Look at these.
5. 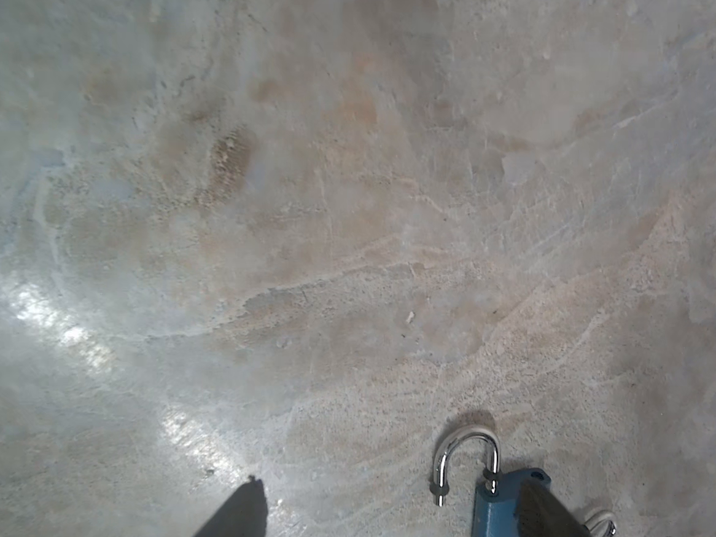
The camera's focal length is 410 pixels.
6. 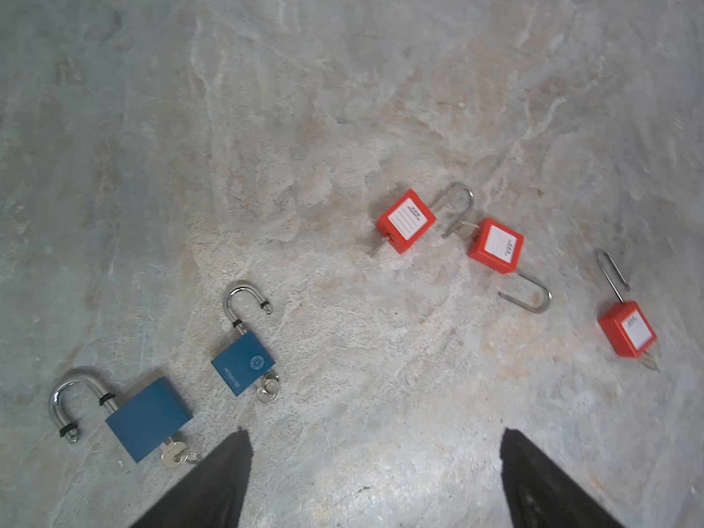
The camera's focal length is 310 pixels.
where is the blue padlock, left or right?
left

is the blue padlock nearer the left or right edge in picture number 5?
right

